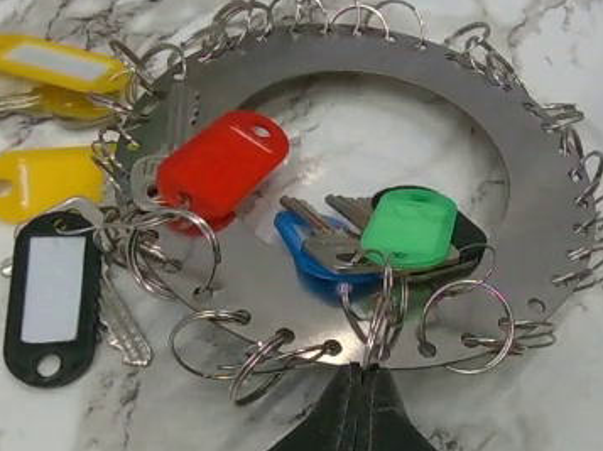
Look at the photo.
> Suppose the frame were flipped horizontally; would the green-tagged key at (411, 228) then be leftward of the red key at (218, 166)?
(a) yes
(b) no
a
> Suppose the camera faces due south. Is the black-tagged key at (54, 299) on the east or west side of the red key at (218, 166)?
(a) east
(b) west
a
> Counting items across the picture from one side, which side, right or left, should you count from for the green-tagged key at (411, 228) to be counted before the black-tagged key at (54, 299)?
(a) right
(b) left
a
